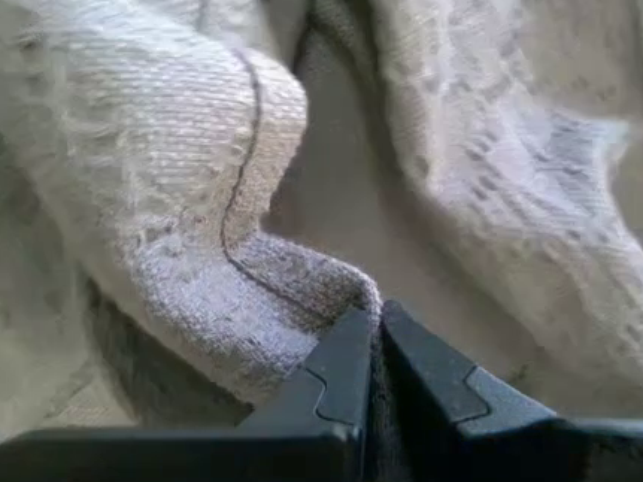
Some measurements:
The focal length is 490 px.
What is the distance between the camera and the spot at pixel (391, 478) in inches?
3.3
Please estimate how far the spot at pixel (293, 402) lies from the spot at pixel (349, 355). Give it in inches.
0.7
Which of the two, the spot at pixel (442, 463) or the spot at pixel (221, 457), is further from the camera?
spot at pixel (442, 463)
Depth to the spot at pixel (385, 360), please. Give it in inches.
3.5
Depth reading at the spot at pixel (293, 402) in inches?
2.5
